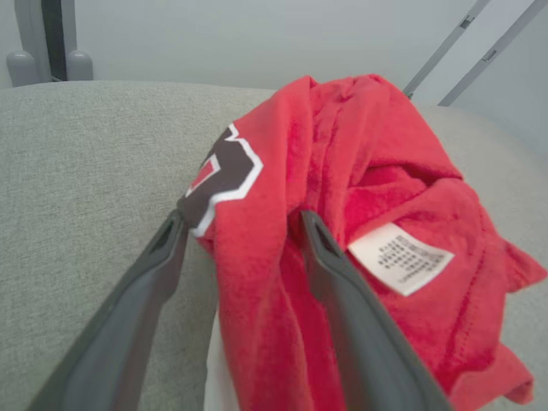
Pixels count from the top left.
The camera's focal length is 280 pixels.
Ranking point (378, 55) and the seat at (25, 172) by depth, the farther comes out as point (378, 55).
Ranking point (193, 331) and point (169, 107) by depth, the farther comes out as point (169, 107).
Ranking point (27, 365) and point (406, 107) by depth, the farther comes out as point (406, 107).
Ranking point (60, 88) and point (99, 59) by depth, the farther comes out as point (99, 59).
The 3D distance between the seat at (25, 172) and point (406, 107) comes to 22.5 cm.
